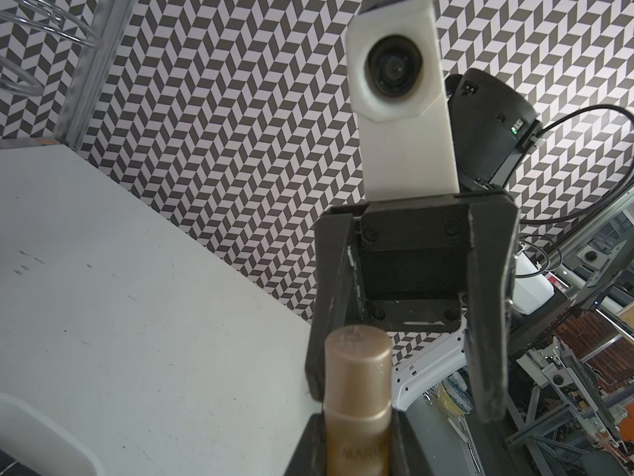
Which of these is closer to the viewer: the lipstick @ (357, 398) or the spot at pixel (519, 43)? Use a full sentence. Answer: Looking at the lipstick @ (357, 398) and the spot at pixel (519, 43), what sits nearer the lens is the lipstick @ (357, 398).
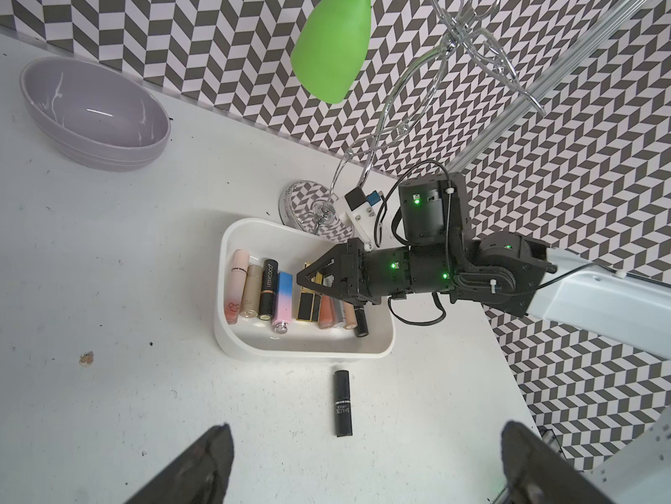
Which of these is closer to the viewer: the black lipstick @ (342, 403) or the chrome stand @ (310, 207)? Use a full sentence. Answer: Looking at the black lipstick @ (342, 403) and the chrome stand @ (310, 207), what sits nearer the lens is the black lipstick.
